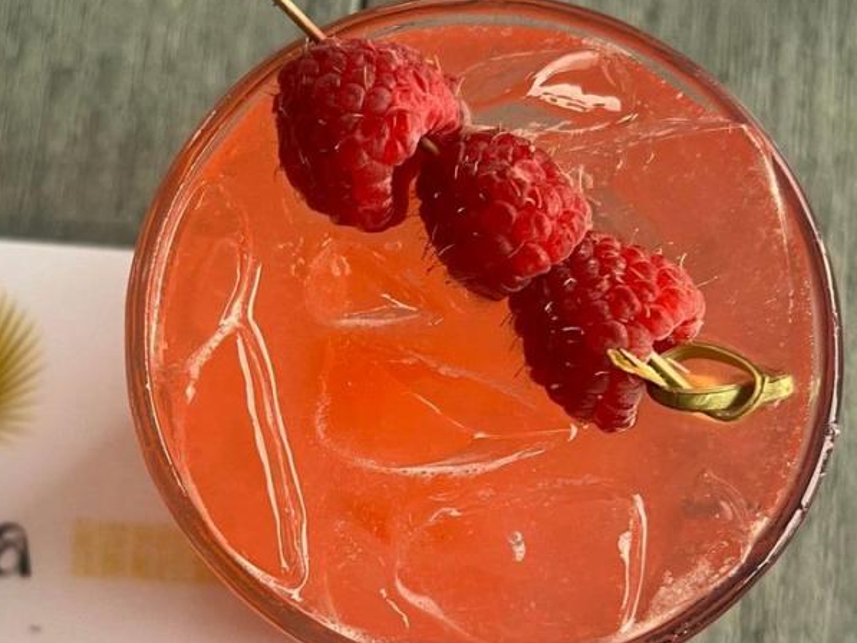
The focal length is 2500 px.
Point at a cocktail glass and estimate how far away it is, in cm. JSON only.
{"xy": [437, 395], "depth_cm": 31.4}
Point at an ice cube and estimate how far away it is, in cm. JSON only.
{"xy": [247, 438], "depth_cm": 31.7}
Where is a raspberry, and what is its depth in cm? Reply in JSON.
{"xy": [602, 325], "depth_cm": 28.4}
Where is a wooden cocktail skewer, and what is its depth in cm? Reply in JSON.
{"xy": [648, 371], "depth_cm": 28.1}
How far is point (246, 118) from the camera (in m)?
0.326
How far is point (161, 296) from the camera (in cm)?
32.2
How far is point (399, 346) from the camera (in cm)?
31.5
